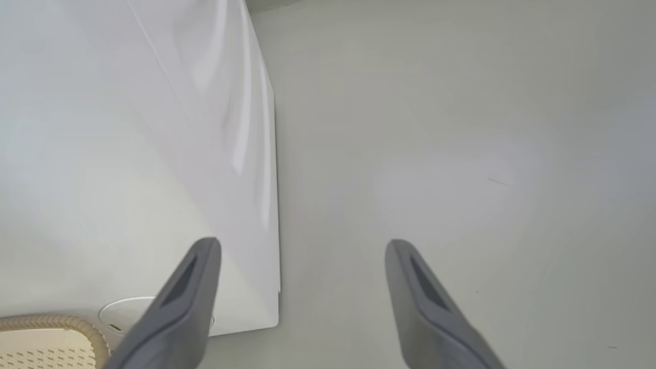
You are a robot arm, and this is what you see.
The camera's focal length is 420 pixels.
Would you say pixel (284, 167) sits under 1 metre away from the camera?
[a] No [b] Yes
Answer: b
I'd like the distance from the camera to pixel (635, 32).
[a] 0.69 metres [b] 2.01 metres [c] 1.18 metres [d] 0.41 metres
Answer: a
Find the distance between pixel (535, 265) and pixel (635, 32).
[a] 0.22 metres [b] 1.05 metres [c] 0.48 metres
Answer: c
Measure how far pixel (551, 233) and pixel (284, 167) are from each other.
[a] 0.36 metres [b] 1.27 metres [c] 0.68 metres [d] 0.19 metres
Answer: a
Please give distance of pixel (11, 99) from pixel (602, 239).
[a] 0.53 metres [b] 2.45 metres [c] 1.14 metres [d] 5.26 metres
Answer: a
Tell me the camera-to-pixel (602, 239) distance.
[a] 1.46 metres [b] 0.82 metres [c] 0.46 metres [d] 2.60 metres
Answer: c
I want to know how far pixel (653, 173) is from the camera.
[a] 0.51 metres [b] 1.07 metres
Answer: a
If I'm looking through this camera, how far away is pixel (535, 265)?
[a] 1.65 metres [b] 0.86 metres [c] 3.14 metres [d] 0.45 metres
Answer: d
